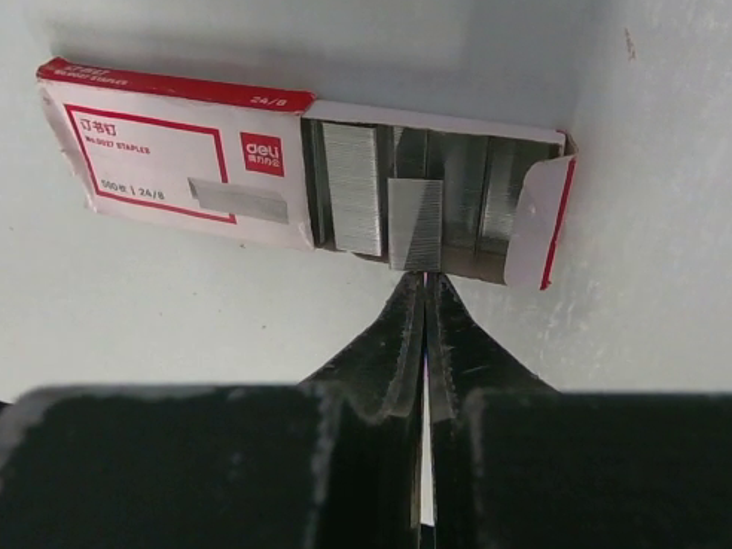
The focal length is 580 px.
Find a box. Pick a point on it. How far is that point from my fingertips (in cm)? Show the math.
Where the fingertips would meet: at (426, 282), depth ≈ 14.9 cm
Box: at (204, 156), depth ≈ 13.7 cm
Forward = object depth - fingertip depth = 13.7 - 14.9 = -1.2 cm
Right of the fingertips ≈ -5.2 cm
Down from the fingertips ≈ -3.1 cm
Total distance = √(forward² + right² + down²) = √((-1.2)² + (-5.2)² + (-3.1)²) = 6.2 cm
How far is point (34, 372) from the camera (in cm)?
24.3
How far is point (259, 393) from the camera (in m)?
0.03
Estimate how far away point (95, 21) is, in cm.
13.5
